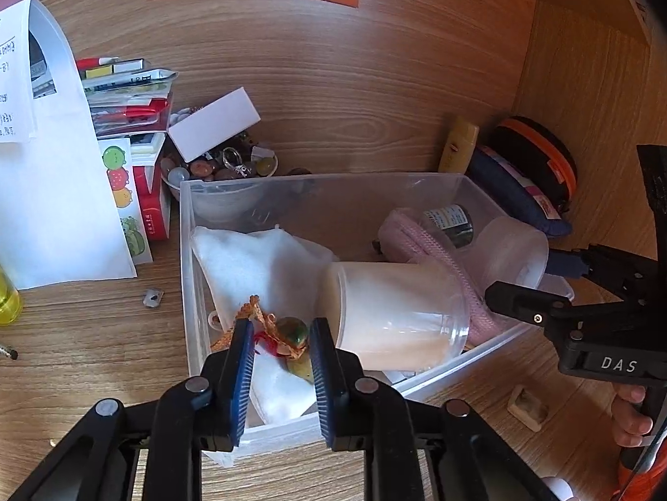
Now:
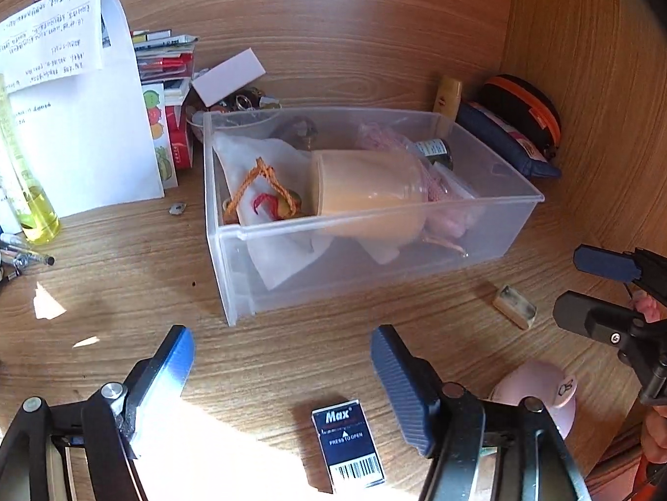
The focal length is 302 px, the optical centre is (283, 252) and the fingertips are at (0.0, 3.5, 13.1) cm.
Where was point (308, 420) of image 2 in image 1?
out of view
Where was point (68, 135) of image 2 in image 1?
[17, 202]
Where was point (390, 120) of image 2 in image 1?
[405, 183]
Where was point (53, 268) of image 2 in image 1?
[17, 364]
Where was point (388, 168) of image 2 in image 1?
[427, 294]
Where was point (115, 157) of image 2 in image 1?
[74, 231]
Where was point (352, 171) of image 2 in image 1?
[384, 300]
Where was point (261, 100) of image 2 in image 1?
[253, 152]
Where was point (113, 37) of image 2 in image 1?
[59, 81]
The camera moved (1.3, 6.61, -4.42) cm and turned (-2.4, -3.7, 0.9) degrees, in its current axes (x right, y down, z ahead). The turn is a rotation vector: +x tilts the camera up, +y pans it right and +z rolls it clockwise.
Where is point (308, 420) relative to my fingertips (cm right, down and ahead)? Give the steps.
Same point in image 1: out of view, so can't triangulate
Estimated depth ≈ 14.2 cm
Right of the camera ≈ 1.3 cm
Down from the camera ≈ 8.9 cm
From the fingertips = (right, down, depth) − fingertips = (1.3, 8.9, 14.2) − (0.0, 3.5, 13.1) = (1.3, 5.4, 1.1) cm
Between the fingers? no
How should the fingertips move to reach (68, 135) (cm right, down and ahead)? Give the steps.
Same point in image 1: (17, 202)
Lens distortion: too large to triangulate
Estimated depth ≈ 20.6 cm
Right of the camera ≈ -19.4 cm
Down from the camera ≈ -10.5 cm
From the fingertips = (right, down, depth) − fingertips = (-19.4, -10.5, 20.6) − (0.0, 3.5, 13.1) = (-19.4, -14.0, 7.5) cm
Between the fingers? no
